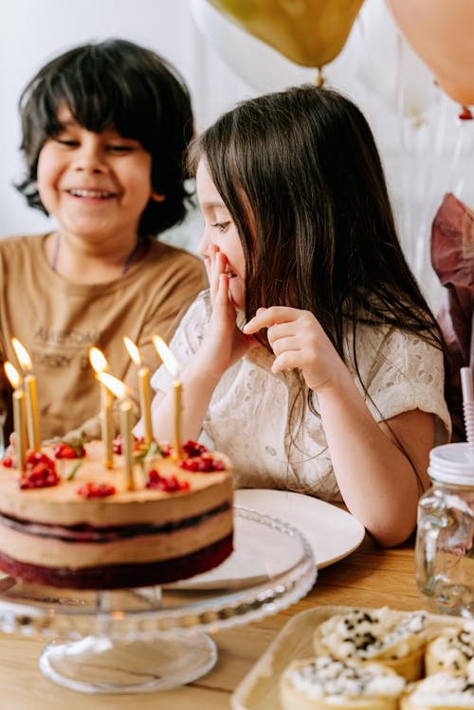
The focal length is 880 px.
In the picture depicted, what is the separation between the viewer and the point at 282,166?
140 cm

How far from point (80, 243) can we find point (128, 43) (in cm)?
51

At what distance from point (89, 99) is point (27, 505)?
143cm

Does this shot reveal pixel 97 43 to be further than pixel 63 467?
Yes

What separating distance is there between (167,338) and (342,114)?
85 cm

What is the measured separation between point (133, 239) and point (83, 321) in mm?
250

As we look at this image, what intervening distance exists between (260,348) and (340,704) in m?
0.92

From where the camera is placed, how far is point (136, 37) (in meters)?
3.28

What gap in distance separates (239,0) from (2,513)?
145 centimetres

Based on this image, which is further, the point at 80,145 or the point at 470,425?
the point at 80,145

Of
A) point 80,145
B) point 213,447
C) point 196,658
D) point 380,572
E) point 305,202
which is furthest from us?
point 80,145

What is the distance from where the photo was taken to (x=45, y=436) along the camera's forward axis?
2195mm

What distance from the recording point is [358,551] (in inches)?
46.4

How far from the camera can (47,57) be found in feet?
10.9

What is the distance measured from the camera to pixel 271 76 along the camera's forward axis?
93.4 inches

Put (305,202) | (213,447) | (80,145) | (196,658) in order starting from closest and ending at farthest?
(196,658) → (305,202) → (213,447) → (80,145)

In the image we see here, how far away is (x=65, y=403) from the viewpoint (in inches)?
85.4

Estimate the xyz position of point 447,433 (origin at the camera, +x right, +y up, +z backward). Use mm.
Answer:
(344, -128, -1440)

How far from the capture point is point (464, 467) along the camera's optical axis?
0.93 metres

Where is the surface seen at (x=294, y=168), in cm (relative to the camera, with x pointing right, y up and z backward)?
(9, 30, -140)

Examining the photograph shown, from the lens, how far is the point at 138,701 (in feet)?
2.65

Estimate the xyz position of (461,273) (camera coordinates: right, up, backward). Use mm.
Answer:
(431, 158, -1695)

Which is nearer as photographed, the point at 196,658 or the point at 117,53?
the point at 196,658
